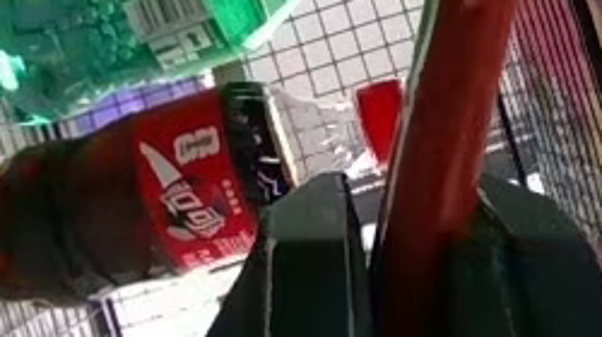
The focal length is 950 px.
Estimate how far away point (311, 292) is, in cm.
7.6
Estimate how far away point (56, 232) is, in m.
0.32
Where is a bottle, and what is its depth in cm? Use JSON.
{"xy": [155, 198], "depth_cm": 31.7}
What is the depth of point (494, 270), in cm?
7.9
